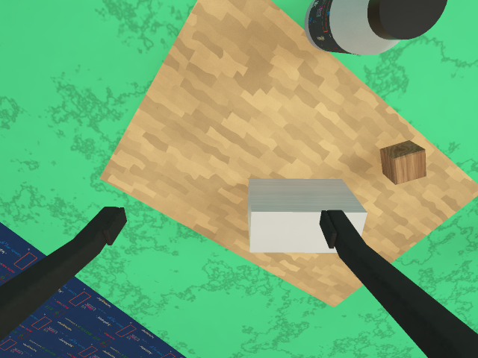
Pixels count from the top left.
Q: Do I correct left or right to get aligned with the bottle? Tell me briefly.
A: For the bottle, it's right.
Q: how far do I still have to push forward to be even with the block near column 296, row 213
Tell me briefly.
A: Looks like 78 mm.
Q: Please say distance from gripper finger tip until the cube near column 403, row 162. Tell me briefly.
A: roughly 199 mm
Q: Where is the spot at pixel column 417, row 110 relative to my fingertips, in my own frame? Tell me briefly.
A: You'd move 179 mm to the right, 21 mm up and 148 mm forward.
